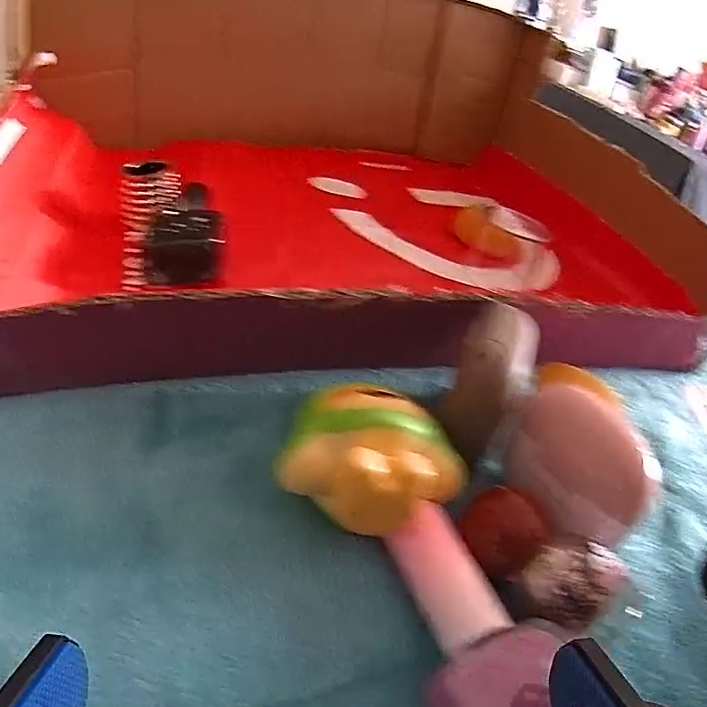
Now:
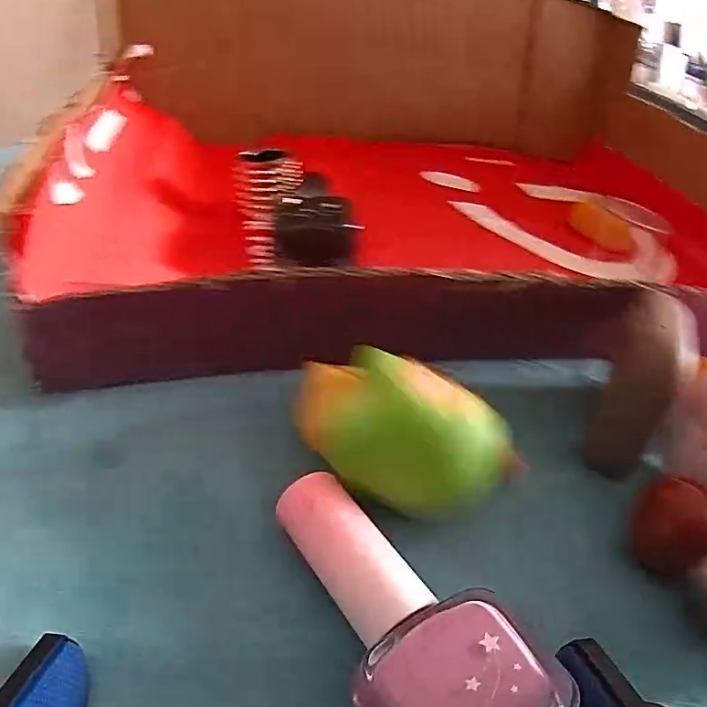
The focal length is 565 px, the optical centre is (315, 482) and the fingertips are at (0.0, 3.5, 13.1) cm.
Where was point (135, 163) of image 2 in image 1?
[29, 174]
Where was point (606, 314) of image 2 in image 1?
[453, 326]
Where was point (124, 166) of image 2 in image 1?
[18, 179]
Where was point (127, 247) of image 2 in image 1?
[9, 265]
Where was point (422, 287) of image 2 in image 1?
[258, 306]
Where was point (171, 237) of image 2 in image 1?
[54, 252]
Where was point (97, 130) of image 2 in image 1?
out of view
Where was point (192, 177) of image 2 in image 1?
[85, 187]
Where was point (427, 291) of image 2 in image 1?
[266, 309]
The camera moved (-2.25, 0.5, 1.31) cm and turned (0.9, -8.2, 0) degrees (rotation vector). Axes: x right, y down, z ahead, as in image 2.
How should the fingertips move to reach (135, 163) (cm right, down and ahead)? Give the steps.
In image 1: (29, 174)
Lens distortion: too large to triangulate
Depth ≈ 23.9 cm
Right of the camera ≈ -8.9 cm
Down from the camera ≈ -15.9 cm
Offset = (right, down, depth) − fingertips = (-8.9, -15.9, 23.9) − (0.0, 3.5, 13.1) = (-8.9, -19.4, 10.8) cm
If I closed now, would that point be between the fingertips? no
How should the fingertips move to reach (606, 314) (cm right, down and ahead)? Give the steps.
In image 1: (453, 326)
Lens distortion: too large to triangulate
Depth ≈ 16.3 cm
Right of the camera ≈ 9.6 cm
Down from the camera ≈ -5.5 cm
Offset = (right, down, depth) − fingertips = (9.6, -5.5, 16.3) − (0.0, 3.5, 13.1) = (9.6, -9.0, 3.2) cm
If I closed now, would that point be between the fingertips? no
